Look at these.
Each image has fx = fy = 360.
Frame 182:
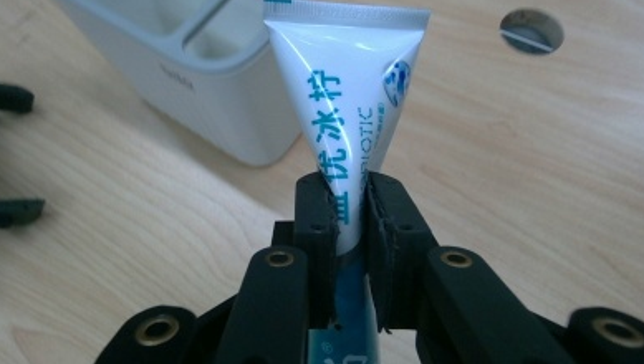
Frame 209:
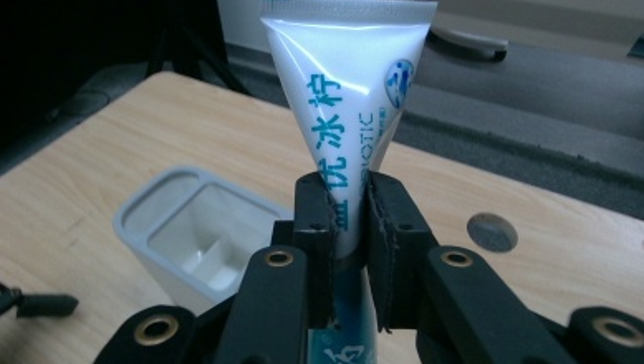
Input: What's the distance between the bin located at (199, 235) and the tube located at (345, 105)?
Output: The estimated distance from the tube located at (345, 105) to the bin located at (199, 235) is 10.0 in.
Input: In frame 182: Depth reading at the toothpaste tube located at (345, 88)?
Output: The distance from the camera to the toothpaste tube located at (345, 88) is 3.4 in.
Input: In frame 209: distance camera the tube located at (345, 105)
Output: Relative to the camera, the tube located at (345, 105) sits at a depth of 3.4 in.
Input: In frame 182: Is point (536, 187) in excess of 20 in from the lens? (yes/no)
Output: No.
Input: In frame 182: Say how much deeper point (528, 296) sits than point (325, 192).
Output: The depth of point (528, 296) exceeds that of point (325, 192) by 5.1 in.
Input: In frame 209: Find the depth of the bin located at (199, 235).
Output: Seen from the camera, the bin located at (199, 235) lies at a depth of 12.0 in.
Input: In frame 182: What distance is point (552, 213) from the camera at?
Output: From where the picture was taken, point (552, 213) is about 9.4 in away.
